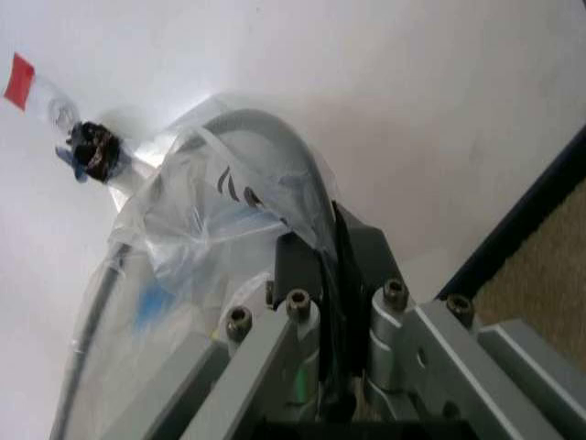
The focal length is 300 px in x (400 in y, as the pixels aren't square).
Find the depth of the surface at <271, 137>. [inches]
About 5.3 inches.

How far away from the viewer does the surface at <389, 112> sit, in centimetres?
About 40.6 centimetres.

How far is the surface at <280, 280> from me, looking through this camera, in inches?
About 3.8 inches.

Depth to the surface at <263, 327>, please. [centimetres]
About 7.5 centimetres.

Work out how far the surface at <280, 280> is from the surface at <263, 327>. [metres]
About 0.022 metres.

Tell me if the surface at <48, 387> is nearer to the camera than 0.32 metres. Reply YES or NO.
NO.

